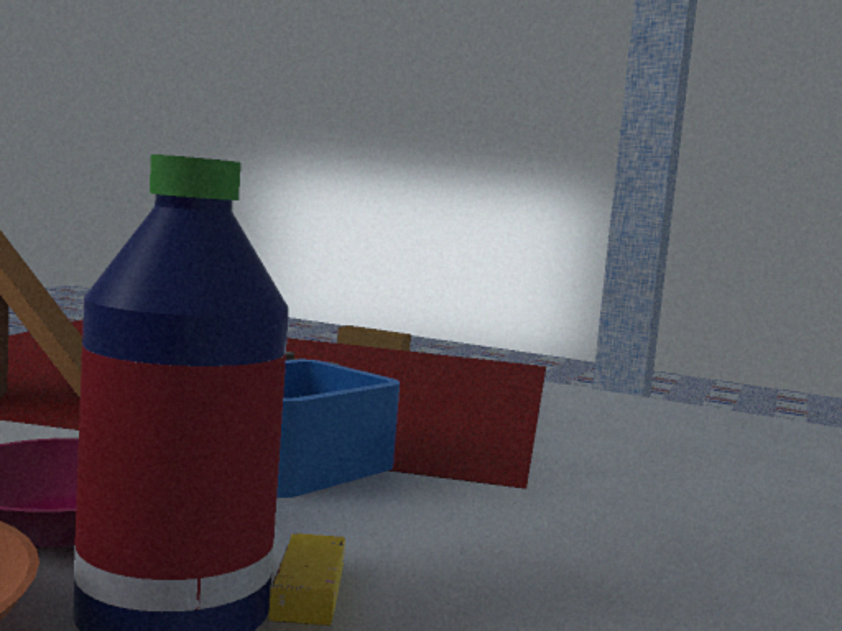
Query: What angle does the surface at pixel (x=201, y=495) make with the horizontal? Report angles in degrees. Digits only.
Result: 90
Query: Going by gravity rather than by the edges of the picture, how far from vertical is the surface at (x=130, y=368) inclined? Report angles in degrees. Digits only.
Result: 1
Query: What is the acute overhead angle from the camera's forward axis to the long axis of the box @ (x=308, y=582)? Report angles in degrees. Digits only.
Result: 1
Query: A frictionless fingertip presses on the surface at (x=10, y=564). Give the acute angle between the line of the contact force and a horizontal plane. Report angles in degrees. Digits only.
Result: 37
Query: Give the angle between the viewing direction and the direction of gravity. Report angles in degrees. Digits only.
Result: 83
